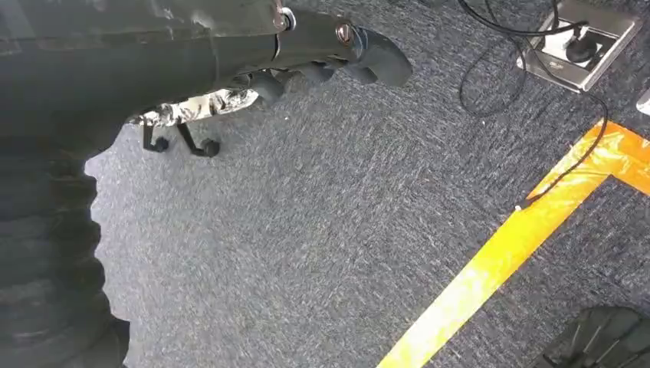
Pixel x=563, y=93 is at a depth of 520 millimetres.
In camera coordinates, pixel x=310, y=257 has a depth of 827 millimetres.
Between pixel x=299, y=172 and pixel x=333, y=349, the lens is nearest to pixel x=333, y=349.
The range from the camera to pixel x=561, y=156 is 513 millimetres.
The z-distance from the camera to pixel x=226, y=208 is 1085 millimetres.
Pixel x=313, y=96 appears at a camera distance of 890 millimetres.
